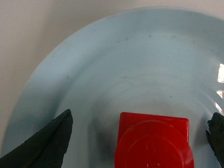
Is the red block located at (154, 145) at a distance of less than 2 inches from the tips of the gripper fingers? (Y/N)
Y

